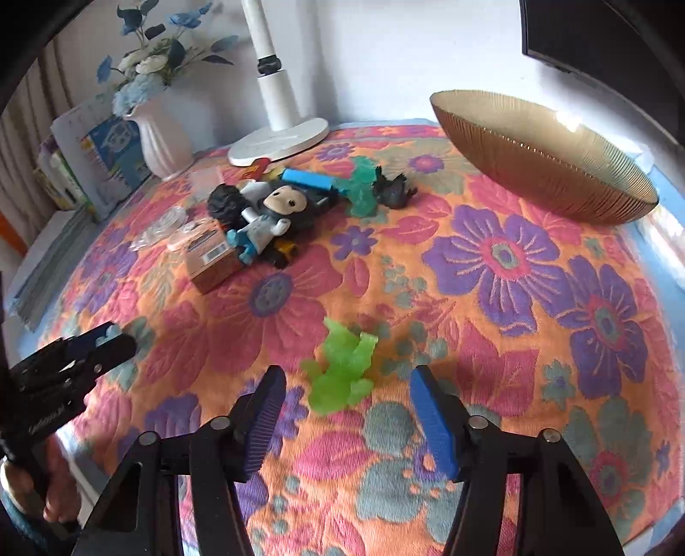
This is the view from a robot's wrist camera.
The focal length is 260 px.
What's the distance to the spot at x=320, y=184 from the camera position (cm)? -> around 20.9 cm
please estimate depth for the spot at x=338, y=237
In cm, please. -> around 19.0 cm
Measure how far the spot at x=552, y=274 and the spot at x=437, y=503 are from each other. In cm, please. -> around 16.1 cm
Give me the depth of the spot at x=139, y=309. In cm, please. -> around 18.2 cm
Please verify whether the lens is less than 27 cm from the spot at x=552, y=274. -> yes
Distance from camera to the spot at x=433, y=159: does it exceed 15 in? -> no
